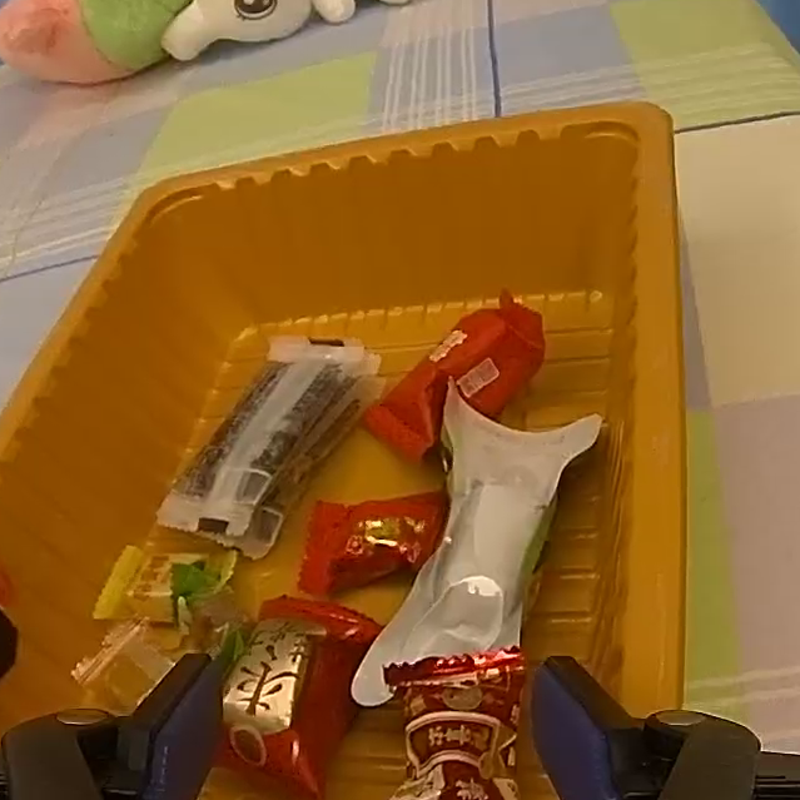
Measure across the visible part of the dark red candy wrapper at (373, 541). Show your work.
Physical span ~ 2.3 cm
Edges: (369, 501), (377, 579)
Span in the image = sqrt((377 - 369)**2 + (579 - 501)**2) = 78 px
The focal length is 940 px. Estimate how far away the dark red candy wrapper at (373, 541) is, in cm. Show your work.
Distance = focal length * physical span / span in the image = 940 * 2.3 / 78 = 27.7 cm
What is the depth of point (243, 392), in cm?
33.7
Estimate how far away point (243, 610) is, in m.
0.278
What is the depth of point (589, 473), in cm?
28.4
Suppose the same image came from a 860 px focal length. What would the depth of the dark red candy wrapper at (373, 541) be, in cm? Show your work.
Distance = focal length * physical span / span in the image = 860 * 2.3 / 78 = 25.4 cm
